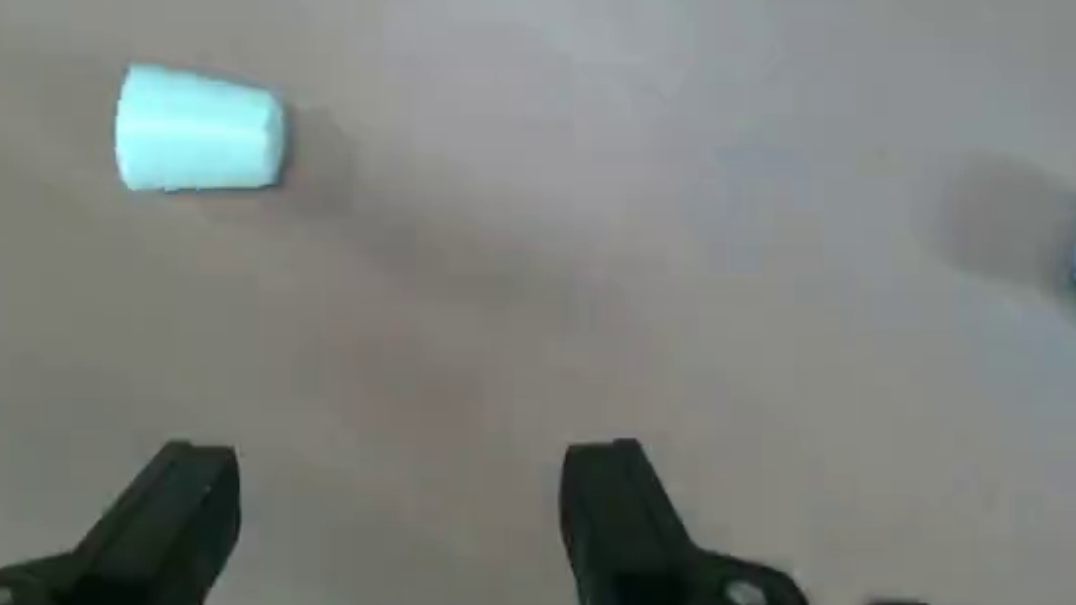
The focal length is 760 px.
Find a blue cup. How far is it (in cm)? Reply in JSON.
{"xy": [193, 132], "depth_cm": 43.3}
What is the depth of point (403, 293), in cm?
50.4
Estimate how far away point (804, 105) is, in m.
0.47
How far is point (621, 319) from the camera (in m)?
0.50
